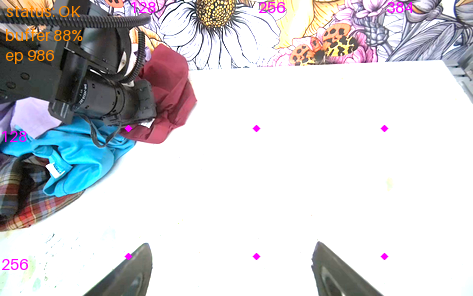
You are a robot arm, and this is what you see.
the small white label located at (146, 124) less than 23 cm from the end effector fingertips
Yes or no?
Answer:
No.
